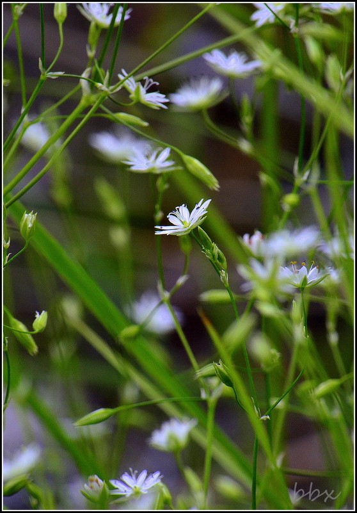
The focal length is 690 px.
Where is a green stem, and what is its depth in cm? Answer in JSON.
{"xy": [48, 145], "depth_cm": 10.9}
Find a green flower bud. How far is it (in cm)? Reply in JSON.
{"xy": [23, 336], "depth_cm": 11.1}
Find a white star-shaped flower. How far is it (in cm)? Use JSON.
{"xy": [231, 63], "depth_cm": 14.6}
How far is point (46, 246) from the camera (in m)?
0.131
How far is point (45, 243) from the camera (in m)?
0.131
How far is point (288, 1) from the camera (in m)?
0.125
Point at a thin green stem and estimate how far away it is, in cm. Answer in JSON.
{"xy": [208, 449], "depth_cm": 11.4}
